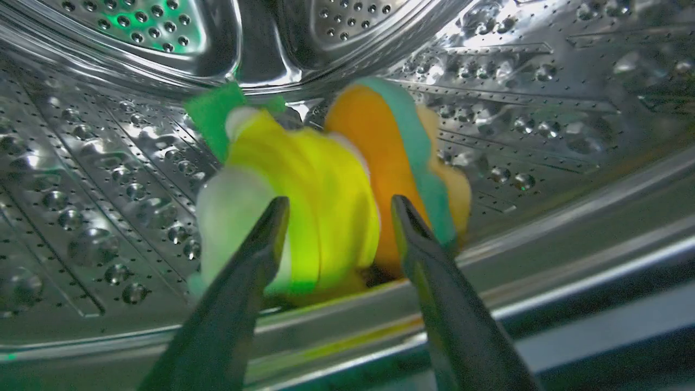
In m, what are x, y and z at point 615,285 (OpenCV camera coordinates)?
(0.085, 0.030, 0.079)

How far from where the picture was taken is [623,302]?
3.04 inches

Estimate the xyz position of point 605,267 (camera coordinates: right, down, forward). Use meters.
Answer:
(0.085, 0.025, 0.082)

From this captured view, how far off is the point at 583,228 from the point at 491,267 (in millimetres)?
37

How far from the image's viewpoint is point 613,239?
0.285ft

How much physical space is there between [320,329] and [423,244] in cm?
5.1

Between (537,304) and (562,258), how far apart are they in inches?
0.81

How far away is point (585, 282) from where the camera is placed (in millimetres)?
82

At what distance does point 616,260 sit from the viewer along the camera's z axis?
0.082 m

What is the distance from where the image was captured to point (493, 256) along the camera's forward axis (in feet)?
0.345

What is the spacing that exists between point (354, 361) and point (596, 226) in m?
0.100

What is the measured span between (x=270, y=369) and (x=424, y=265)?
0.063 m

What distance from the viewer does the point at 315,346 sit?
3.64 inches

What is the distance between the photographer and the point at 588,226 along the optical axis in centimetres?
9.6

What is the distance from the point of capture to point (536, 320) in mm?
84

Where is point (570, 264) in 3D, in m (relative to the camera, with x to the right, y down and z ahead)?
(0.078, 0.026, 0.088)

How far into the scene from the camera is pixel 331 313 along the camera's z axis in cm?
10.2

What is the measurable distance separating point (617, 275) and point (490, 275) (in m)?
0.038
